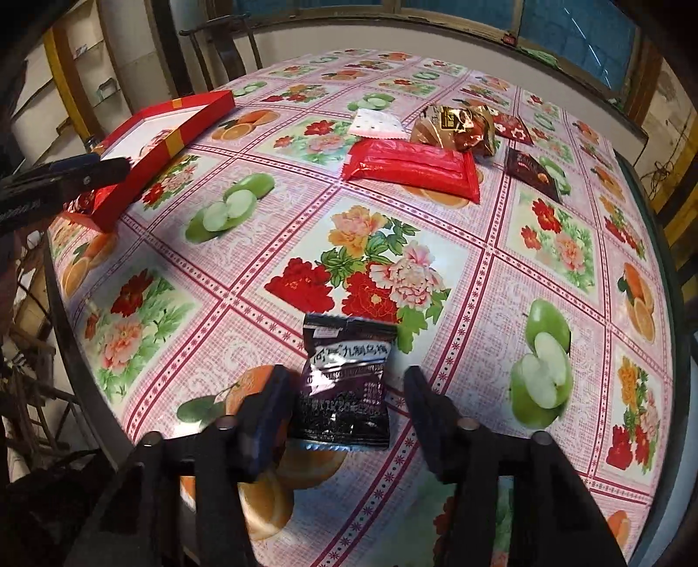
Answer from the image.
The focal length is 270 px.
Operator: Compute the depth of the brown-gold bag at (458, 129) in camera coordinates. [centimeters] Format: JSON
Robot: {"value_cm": 19.5}
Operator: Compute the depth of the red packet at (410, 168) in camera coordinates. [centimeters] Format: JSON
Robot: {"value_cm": 18.6}
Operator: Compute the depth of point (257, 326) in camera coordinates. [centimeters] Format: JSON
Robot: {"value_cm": 13.9}
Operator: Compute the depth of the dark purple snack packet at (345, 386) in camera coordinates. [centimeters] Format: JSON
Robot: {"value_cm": 10.8}
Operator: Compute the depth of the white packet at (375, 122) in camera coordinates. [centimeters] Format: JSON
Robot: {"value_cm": 21.0}
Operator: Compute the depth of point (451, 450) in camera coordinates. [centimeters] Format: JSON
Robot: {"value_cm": 6.8}
